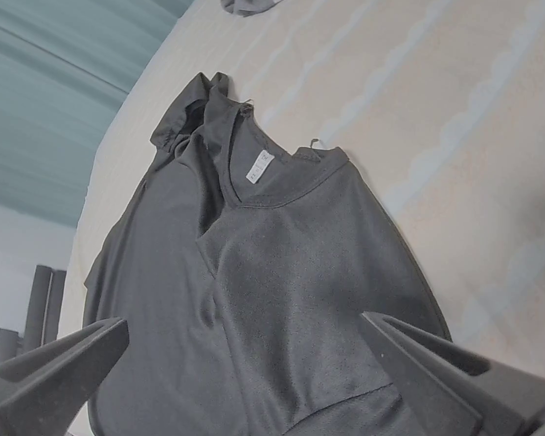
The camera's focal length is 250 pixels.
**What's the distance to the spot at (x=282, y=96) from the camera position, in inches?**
The depth is 9.5 in.

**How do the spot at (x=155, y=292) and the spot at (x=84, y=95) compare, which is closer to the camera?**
Closer: the spot at (x=155, y=292)

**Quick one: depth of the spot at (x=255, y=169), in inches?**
9.3 in or so.

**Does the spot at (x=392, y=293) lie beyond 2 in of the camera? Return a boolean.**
true

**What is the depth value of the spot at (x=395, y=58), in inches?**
Looks like 6.5 in.

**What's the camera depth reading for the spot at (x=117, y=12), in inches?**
38.0 in.

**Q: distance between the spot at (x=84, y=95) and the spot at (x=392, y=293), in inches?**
That's roughly 73.6 in.

